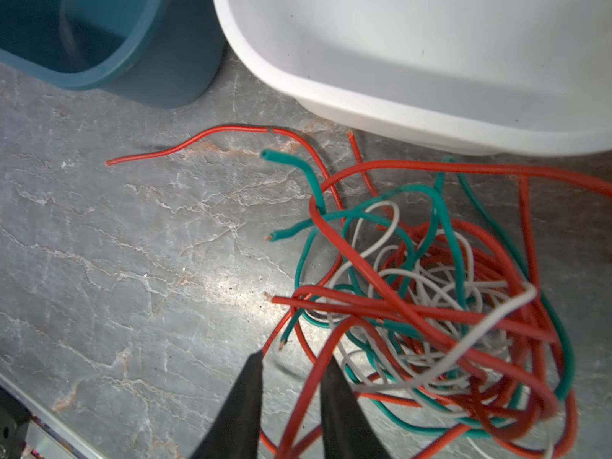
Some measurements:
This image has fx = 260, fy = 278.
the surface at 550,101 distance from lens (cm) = 12
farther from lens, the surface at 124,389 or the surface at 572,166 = surface at 124,389
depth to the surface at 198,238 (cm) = 17
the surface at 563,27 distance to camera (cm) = 12
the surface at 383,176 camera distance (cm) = 15
